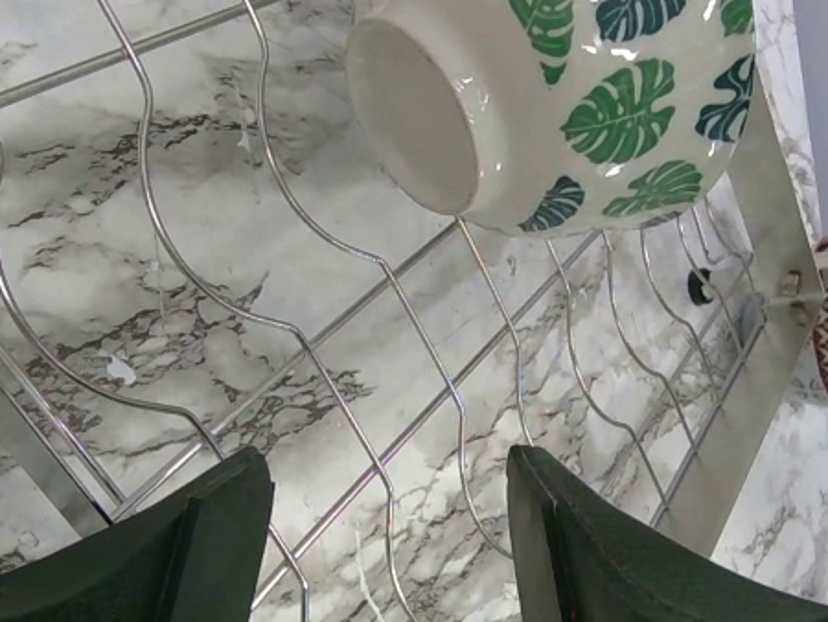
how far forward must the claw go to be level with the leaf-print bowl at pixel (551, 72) The leaf-print bowl at pixel (551, 72) is 65 millimetres ahead.
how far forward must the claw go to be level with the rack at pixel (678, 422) The rack at pixel (678, 422) is 170 millimetres ahead.
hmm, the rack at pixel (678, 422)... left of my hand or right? Right for the rack at pixel (678, 422).
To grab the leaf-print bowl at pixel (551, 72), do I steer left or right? I'd say right.
